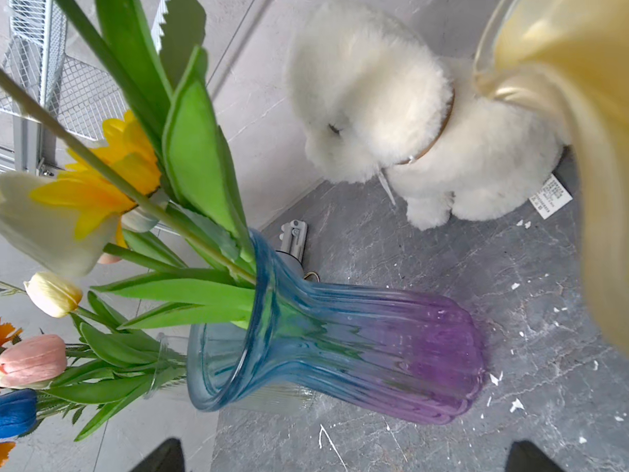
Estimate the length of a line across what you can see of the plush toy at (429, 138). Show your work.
Real span ≈ 21.5 cm
Edge pixels: (289, 57), (530, 196)
Apparent span = √((530 − 289)² + (196 − 57)²) = 278 px
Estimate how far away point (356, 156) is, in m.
0.247
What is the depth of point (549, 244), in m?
0.286
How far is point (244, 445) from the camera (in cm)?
57.3
